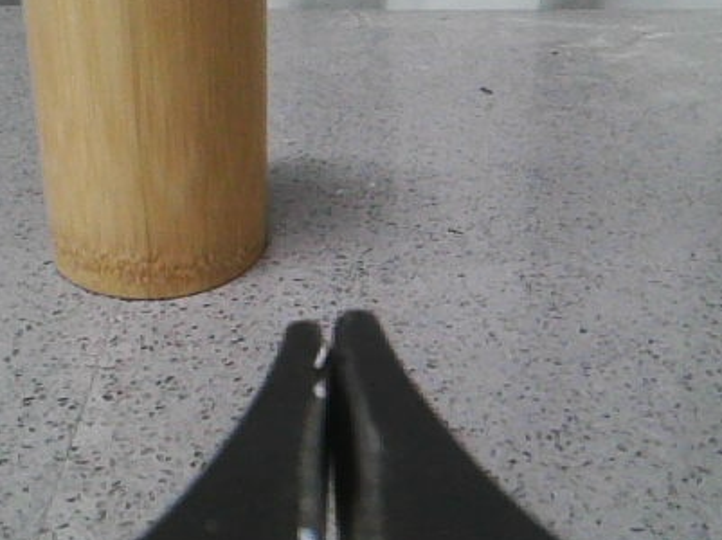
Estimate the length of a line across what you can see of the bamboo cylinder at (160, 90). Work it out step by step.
Real size ~ 7.5 cm
Edges: (32, 95), (264, 87)
Size in pixels = sqrt((264 - 32)**2 + (95 - 87)**2) = 232 px
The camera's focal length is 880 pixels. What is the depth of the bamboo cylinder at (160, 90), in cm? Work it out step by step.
Distance from the camera = focal length * real size / size in pixels = 880 * 7.5 / 232 = 28.4 cm
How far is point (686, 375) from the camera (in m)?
0.272
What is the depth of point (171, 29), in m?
0.265
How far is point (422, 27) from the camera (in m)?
0.633
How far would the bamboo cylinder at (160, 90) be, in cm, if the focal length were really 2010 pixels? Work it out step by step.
Distance from the camera = focal length * real size / size in pixels = 2010 * 7.5 / 232 = 65.0 cm
